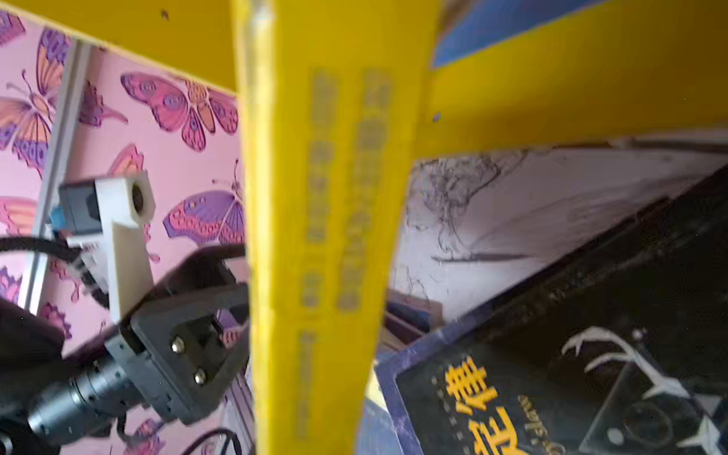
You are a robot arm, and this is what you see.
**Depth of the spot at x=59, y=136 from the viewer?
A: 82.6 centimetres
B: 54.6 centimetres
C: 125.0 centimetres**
B: 54.6 centimetres

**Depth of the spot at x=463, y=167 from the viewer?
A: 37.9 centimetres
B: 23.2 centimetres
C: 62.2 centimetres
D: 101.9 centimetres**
A: 37.9 centimetres

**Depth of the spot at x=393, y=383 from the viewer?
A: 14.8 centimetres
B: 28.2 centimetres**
B: 28.2 centimetres

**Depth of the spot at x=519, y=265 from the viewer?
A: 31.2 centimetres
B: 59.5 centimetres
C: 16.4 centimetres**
A: 31.2 centimetres

